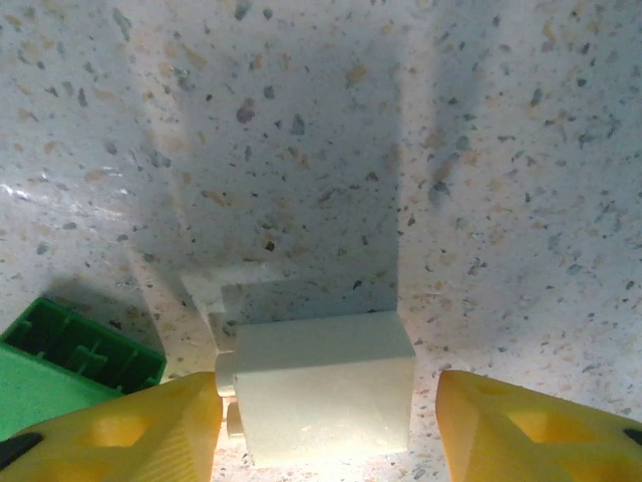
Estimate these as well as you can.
The spot at pixel (245, 306) sits 3.6 inches from the camera.
Relative to the camera, the spot at pixel (334, 230) sits at a depth of 3.3 inches.
From the viewpoint of this photo, the spot at pixel (93, 434) is 2.7 inches away.
The distance between the camera and the spot at pixel (441, 44) comes out to 2.7 inches.
Measured from the camera, the farther of the spot at pixel (506, 55) and the spot at pixel (613, 255) is the spot at pixel (613, 255).
The scene depth at the spot at pixel (375, 234) is 3.4 inches.
Between the spot at pixel (375, 234) and the spot at pixel (245, 306), the distance is 1.3 inches.
As the crow flies, the spot at pixel (613, 255) to the spot at pixel (93, 434) is 4.6 inches.
